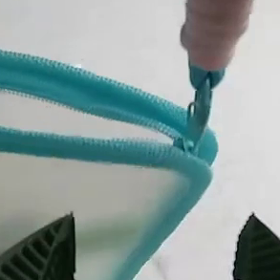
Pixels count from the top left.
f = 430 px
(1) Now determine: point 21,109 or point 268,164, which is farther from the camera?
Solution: point 268,164
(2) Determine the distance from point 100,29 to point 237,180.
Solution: 22.6 centimetres
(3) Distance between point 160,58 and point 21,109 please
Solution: 18.7 centimetres
